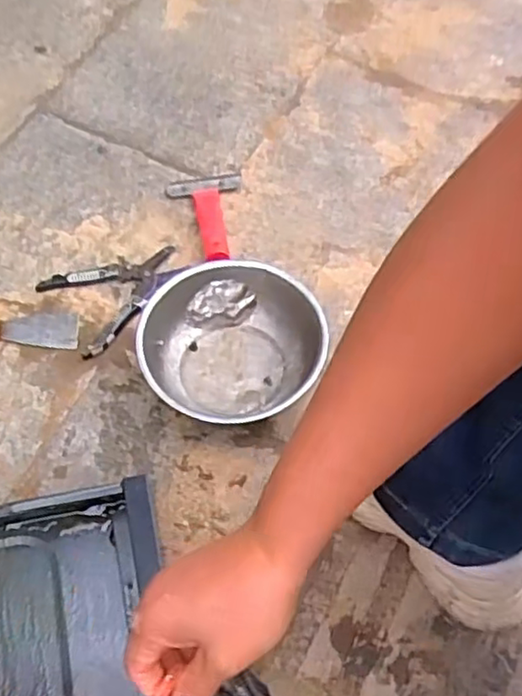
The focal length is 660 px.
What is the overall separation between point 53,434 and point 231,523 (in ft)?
0.729

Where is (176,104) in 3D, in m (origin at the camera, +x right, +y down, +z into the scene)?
(-0.123, -0.342, 1.013)

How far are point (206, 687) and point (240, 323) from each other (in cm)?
51.3

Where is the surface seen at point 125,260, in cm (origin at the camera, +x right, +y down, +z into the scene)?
(-17.1, -10.6, 85.5)

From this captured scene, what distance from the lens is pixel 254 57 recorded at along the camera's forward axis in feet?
3.548

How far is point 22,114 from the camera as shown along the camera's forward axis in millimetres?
997

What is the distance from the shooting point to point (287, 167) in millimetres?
946

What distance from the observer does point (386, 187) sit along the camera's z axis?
0.931 m

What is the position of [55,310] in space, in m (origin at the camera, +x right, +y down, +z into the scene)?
(-0.250, -0.043, 0.810)

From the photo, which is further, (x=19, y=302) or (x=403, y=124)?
(x=403, y=124)

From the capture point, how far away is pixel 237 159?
0.959 metres

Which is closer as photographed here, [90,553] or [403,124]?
[90,553]

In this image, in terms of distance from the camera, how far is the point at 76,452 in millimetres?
705

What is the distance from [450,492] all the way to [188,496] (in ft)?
0.914

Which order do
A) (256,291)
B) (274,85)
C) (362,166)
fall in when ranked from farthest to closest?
(274,85)
(362,166)
(256,291)

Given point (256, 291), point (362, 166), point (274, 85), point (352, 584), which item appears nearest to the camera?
point (352, 584)

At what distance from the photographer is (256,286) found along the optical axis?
778 mm

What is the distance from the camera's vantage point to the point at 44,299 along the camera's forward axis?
2.686 ft

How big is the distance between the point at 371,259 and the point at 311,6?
0.532 m

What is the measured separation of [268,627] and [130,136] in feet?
2.694

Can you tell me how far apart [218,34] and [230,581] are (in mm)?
1000

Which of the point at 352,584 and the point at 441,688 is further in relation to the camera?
the point at 352,584

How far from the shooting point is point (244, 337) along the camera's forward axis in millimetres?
786
